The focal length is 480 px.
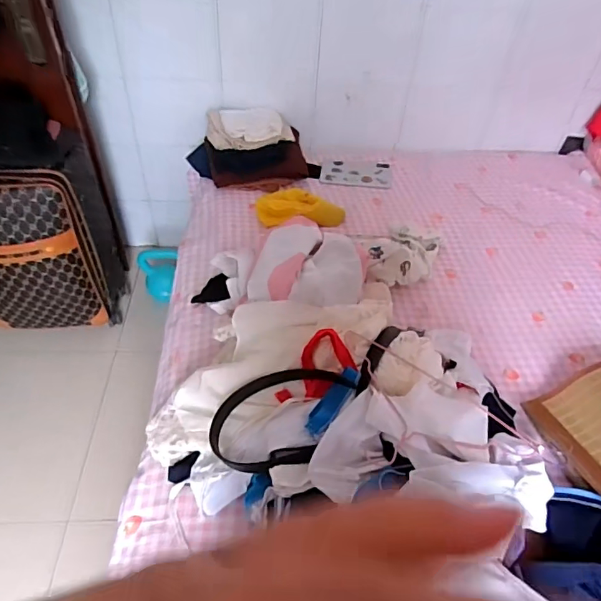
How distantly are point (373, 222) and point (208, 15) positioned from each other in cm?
78.5

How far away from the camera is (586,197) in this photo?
1.60 metres

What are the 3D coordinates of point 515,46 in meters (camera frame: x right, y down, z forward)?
(0.719, -0.851, 1.607)

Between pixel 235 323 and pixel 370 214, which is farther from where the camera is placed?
pixel 370 214

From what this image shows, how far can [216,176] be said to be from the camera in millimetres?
1517

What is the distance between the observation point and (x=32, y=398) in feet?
5.19

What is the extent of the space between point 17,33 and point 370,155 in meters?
1.11

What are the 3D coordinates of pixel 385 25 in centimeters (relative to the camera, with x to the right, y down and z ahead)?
(27.2, -87.8, 153.4)

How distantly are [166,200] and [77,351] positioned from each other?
0.68m

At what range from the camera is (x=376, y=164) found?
169.6 cm

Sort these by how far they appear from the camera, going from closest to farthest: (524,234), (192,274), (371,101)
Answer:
(192,274), (524,234), (371,101)

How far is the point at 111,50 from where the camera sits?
148.6 centimetres

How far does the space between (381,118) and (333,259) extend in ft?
2.88

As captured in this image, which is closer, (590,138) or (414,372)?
(414,372)

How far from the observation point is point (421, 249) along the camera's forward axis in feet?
4.45

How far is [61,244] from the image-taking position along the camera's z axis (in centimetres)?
138.4

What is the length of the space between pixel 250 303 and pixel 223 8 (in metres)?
0.97

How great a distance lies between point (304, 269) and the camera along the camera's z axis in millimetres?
1031

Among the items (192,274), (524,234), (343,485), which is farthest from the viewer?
(524,234)

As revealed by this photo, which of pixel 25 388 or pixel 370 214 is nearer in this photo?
pixel 370 214

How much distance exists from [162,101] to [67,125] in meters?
0.35

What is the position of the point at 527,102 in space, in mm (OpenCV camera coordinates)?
(806, -704, 1706)

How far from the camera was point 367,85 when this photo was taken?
1648mm
